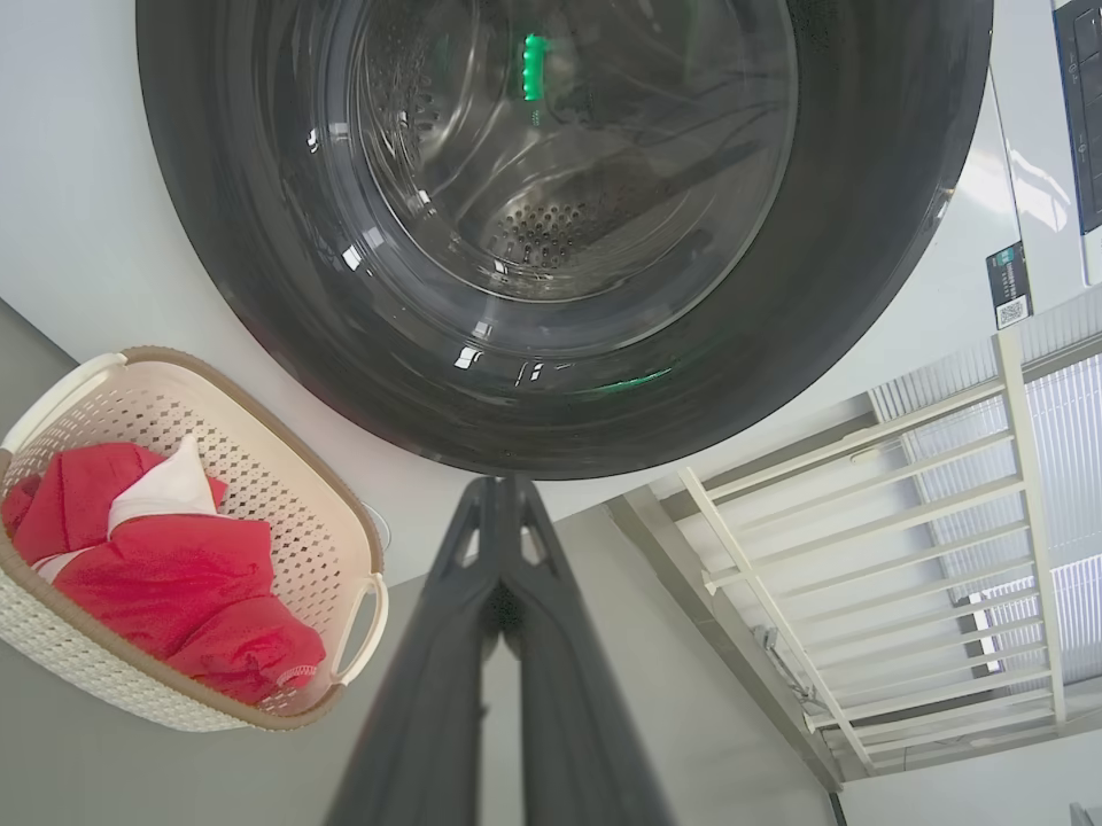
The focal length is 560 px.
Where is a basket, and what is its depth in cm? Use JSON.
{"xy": [144, 394], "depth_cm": 44.8}
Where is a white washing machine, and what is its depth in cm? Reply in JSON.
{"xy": [551, 236], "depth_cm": 43.2}
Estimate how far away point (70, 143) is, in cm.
37.6
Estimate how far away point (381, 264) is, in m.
0.43
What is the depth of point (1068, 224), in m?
0.37
